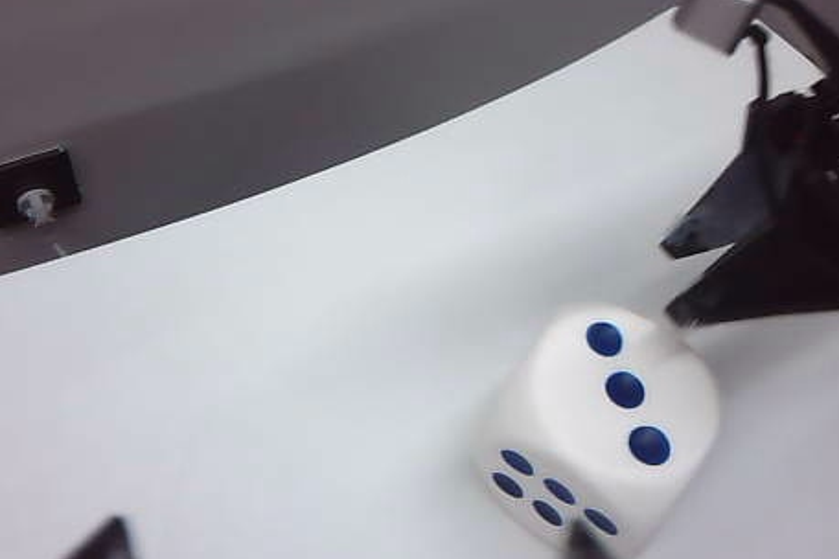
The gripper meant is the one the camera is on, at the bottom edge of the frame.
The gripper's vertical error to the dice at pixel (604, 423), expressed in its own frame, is 5.9 in down.
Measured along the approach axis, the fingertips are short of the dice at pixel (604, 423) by 7.2 in.
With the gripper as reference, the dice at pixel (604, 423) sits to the right.
